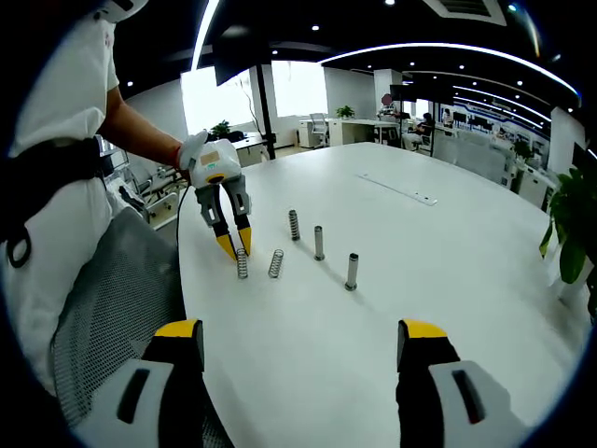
Where along the depth axis is the pins near (317, 243), counting from the camera, in cm?
Answer: 29.7 cm
Of the two, pixel (230, 282) and pixel (199, 230), which is closest to the camera?
Answer: Pixel (230, 282)
in the picture how much farther away pixel (171, 204) is than pixel (258, 211)
[cm]
Answer: 214.4 cm
For this photo, is pixel (408, 234) or pixel (224, 172) closer to the camera?
Answer: Pixel (224, 172)
How far back from the lens is pixel (287, 392), in cm?
Answer: 15.1 cm
